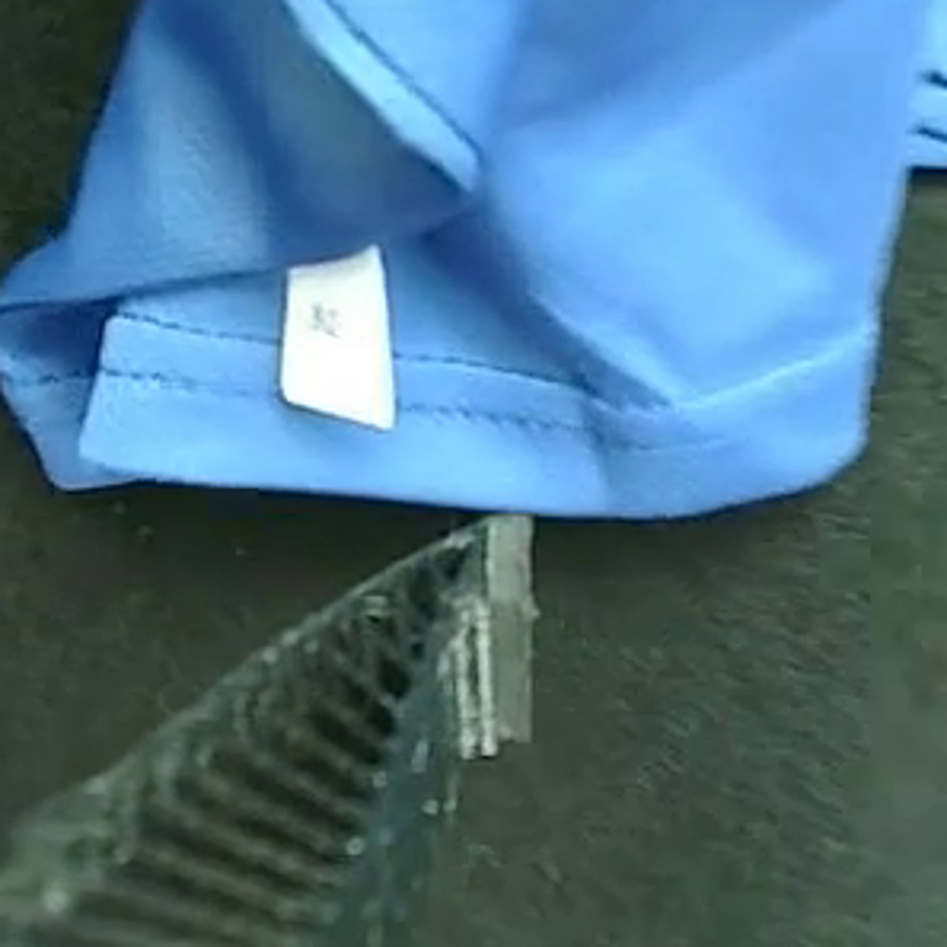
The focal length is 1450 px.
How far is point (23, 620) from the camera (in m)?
0.179
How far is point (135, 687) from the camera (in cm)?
17.9
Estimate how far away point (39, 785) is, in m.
0.182
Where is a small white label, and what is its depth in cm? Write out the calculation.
Location: (339, 349)
Edge pixels: (336, 259), (336, 416)
Apparent size = 416 - 259 = 157 px
Actual size ≈ 1.6 cm
Depth = focal length × actual size / apparent size = 1450 × 1.6 / 157 = 14.8 cm
